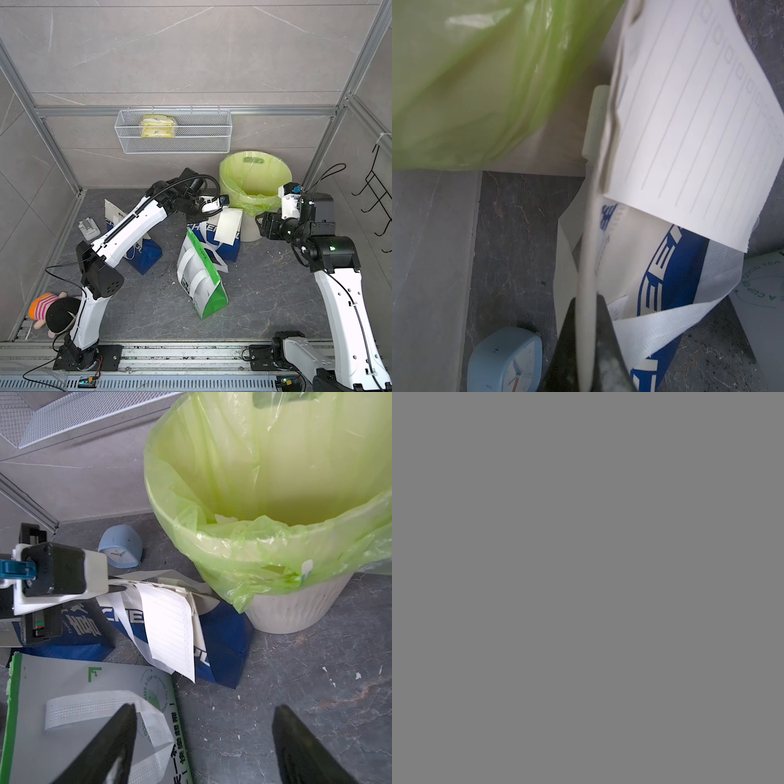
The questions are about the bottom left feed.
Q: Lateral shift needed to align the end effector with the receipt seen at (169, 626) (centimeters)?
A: left by 4.6 centimeters
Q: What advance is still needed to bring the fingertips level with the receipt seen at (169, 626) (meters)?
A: 0.147 meters
